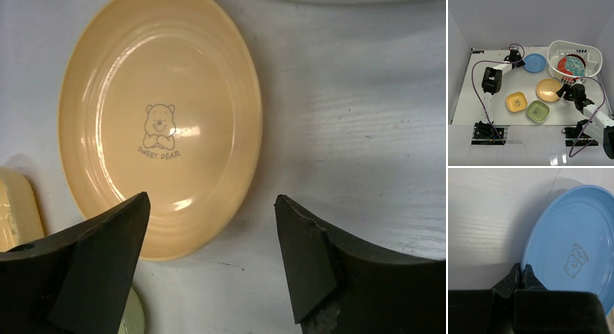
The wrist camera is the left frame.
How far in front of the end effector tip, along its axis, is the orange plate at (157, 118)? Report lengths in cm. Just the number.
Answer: 8.8
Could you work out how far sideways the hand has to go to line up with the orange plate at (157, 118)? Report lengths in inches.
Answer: 1.8 to the left
